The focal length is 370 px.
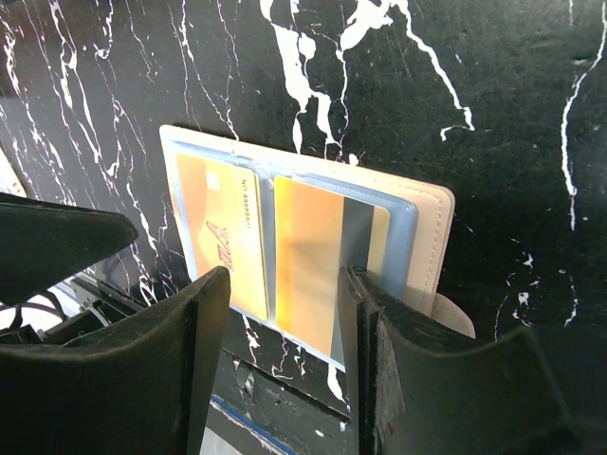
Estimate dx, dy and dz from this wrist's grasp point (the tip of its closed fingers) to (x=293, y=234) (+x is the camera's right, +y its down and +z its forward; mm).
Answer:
(3, -15, 14)

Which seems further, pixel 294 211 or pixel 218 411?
pixel 218 411

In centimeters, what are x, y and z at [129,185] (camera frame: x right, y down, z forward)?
(-12.5, -3.3, 26.5)

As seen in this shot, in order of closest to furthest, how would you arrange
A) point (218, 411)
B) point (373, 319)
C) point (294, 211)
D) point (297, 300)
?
point (373, 319), point (294, 211), point (297, 300), point (218, 411)

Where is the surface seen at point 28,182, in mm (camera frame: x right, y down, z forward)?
(-319, -56, 428)

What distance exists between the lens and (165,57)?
0.18m

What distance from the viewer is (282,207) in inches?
6.35

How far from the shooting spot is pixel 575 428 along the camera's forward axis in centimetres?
3.1

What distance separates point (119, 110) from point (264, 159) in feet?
0.43

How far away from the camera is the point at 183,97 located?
0.19 metres

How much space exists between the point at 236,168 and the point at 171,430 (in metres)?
0.12

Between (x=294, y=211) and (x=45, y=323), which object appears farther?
(x=45, y=323)

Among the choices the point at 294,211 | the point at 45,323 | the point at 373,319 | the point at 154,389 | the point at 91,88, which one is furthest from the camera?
the point at 45,323

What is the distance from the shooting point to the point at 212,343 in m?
0.12

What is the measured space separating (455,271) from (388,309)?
0.152 feet

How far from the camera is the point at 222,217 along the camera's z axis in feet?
0.62

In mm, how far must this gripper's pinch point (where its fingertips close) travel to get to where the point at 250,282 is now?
49

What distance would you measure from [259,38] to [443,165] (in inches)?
3.37

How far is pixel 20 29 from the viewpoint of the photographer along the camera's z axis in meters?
0.28

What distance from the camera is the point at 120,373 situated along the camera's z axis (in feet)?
0.18

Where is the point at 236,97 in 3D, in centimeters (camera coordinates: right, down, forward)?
(-3.0, -5.9, 16.3)

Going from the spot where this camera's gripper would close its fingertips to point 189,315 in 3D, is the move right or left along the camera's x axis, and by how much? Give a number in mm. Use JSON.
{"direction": "left", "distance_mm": 21}

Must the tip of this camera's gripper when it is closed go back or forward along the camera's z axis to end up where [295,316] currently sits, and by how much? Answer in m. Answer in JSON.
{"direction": "forward", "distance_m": 0.035}

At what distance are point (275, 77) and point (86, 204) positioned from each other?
0.27 m

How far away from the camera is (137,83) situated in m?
0.21

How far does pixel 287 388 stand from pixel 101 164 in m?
0.21

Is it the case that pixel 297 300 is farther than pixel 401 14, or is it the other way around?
pixel 297 300
